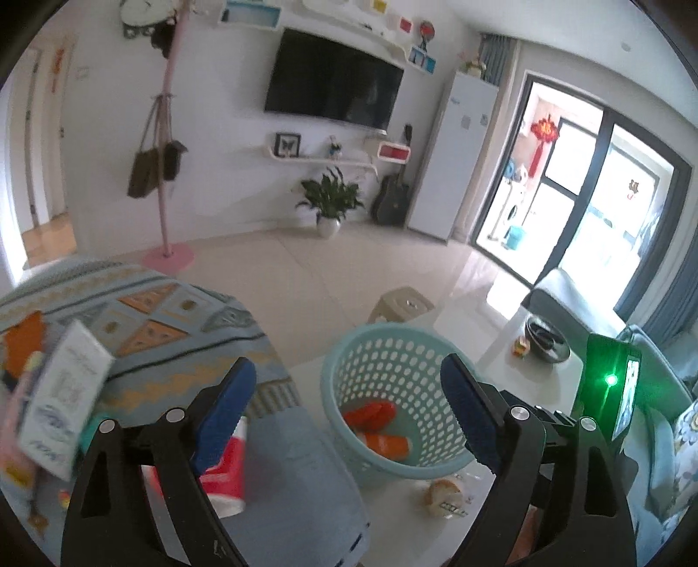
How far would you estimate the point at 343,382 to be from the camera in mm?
449

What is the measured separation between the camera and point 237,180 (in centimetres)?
156.1

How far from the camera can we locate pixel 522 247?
3007 mm

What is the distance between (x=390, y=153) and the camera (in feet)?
6.608

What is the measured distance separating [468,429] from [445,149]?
2.477 m

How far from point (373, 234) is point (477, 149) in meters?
1.247

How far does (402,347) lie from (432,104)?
8.233 ft

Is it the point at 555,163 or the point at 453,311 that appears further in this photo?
the point at 555,163

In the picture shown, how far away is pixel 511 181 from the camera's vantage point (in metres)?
2.756

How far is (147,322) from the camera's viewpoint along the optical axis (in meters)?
0.220

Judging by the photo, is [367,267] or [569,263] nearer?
[367,267]

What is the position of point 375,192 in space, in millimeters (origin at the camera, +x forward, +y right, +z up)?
(2324, 239, 875)

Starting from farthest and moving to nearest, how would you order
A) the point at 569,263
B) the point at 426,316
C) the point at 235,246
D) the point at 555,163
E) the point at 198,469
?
the point at 555,163, the point at 569,263, the point at 235,246, the point at 426,316, the point at 198,469

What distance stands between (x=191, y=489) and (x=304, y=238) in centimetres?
196.9

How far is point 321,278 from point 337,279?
9.7 centimetres

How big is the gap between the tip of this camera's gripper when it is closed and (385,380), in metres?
0.403

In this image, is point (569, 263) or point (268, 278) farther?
point (569, 263)

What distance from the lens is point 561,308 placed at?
3.874 feet

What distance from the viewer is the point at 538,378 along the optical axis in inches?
29.31

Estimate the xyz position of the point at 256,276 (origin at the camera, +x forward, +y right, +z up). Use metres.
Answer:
(1.479, -0.528, 0.074)

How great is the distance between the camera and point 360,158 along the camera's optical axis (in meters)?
2.021

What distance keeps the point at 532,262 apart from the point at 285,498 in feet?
11.683

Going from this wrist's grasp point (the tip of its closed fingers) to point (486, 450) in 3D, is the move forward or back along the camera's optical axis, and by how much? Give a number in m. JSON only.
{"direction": "back", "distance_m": 0.068}

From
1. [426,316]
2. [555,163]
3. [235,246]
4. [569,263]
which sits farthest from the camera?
[555,163]

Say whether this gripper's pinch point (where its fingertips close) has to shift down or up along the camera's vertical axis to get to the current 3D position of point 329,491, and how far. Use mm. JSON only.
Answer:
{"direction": "down", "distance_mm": 116}

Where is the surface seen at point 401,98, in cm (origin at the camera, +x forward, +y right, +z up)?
(182.2, 44.4, 161.2)

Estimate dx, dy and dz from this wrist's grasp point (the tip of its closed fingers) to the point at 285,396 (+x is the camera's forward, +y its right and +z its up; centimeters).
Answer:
(8.4, -5.4, -5.7)
